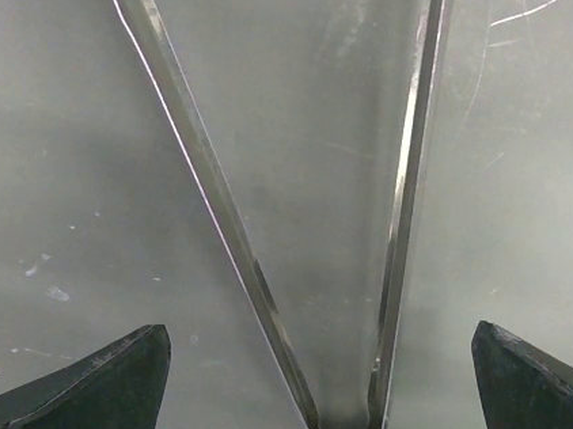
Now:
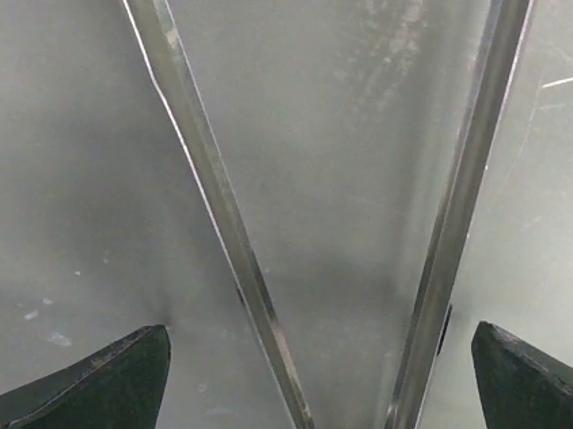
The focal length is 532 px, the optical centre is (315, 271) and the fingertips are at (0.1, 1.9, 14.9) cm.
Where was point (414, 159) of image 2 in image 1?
[376, 101]
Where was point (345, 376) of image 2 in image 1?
[329, 322]
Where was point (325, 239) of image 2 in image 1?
[300, 185]
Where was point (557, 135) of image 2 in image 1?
[510, 71]
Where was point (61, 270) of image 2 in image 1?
[57, 226]
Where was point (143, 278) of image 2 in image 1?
[134, 231]
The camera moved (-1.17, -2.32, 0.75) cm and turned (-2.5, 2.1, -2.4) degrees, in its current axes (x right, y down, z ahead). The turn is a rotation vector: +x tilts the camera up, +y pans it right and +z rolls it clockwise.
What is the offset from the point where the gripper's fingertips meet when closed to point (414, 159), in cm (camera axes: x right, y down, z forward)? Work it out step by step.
Same point in image 1: (376, 101)
Lens distortion: small
Without the rotation = (376, 101) rotated by (2.5, -2.1, 2.4) degrees = (365, 78)
Shift in y = 78 − 159 = -81 px
Pixels from centre = 78 − 271 = -193 px
Depth = (focal length × move down − pixels from centre × move ahead) ÷ shift = (532 × (-2.32) − (-193) × 0.75) ÷ (-81) = (-1234.24 − (-144.75)) ÷ (-81) = -1089.49 ÷ (-81) = 13.5 cm
Right of the camera = (x − centre x) × depth ÷ focal length = (414 − 315) × 13.5 ÷ 532 = 2.5 cm
Down from the camera = (y − centre y) × depth ÷ focal length = (159 − 271) × 13.5 ÷ 532 = -2.8 cm
From the fingertips = (right, down, depth) − fingertips = (2.5, -2.8, 13.5) − (0.1, 1.9, 14.9) = (2.4, -4.7, -1.4) cm
Is that point where the fingertips would close? no
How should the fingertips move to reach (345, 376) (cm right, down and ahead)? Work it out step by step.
Same point in image 1: (329, 322)
Lens distortion: small
Without the rotation = (329, 322) rotated by (2.5, -2.1, 2.4) degrees = (308, 299)
Shift in y = 299 − 376 = -77 px
Pixels from centre = 299 − 271 = 28 px
Depth = (focal length × move down − pixels from centre × move ahead) ÷ shift = (532 × (-2.32) − 28 × 0.75) ÷ (-77) = (-1234.24 − 21) ÷ (-77) = -1255.24 ÷ (-77) = 16.3 cm
Right of the camera = (x − centre x) × depth ÷ focal length = (345 − 315) × 16.3 ÷ 532 = 0.9 cm
Down from the camera = (y − centre y) × depth ÷ focal length = (376 − 271) × 16.3 ÷ 532 = 3.2 cm
From the fingertips = (right, down, depth) − fingertips = (0.9, 3.2, 16.3) − (0.1, 1.9, 14.9) = (0.8, 1.3, 1.4) cm
Is that point where the fingertips would close? no
